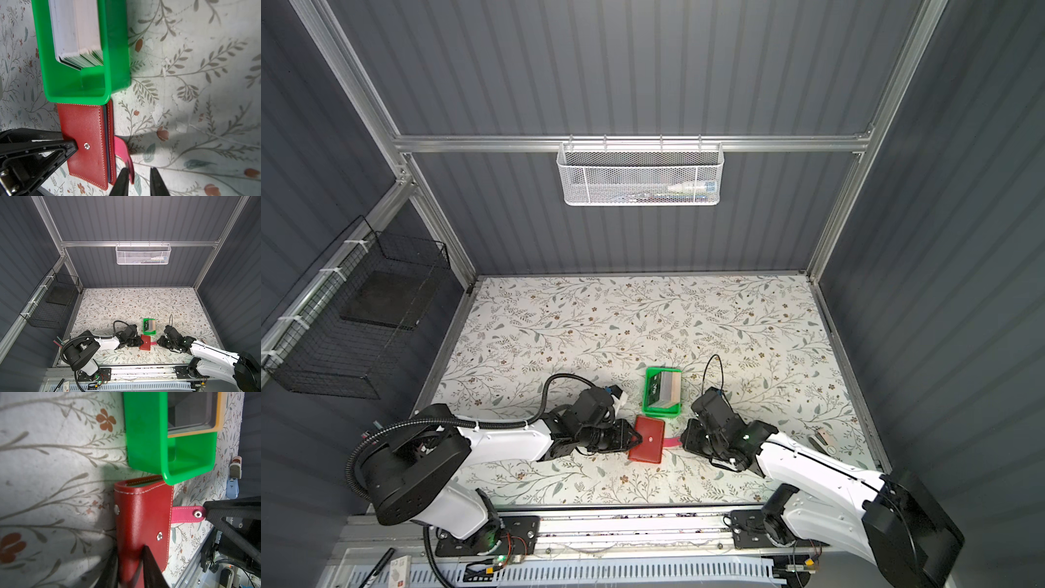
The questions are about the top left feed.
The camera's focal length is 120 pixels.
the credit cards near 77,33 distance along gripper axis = 3.5 cm
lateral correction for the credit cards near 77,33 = left
